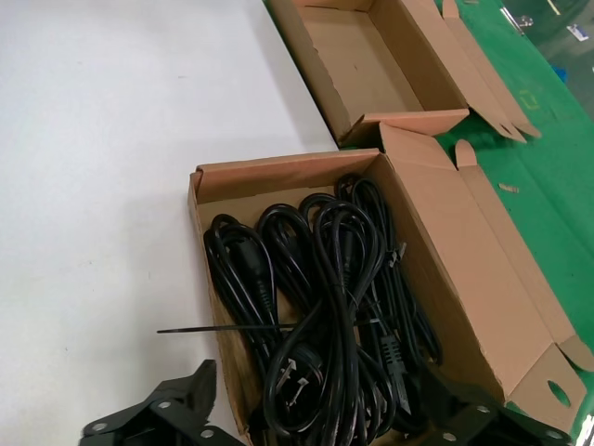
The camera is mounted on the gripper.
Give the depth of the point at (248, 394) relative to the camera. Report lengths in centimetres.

Depth: 26.2 centimetres.

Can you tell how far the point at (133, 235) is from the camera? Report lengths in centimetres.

About 28.1 centimetres from the camera.

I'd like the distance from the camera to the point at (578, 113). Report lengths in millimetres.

It's 671 millimetres away.

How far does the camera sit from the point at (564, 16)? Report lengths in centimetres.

That's 282.5 centimetres.

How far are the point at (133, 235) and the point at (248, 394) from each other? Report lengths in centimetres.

Best guess: 14.8 centimetres.

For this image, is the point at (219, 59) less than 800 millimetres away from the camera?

Yes

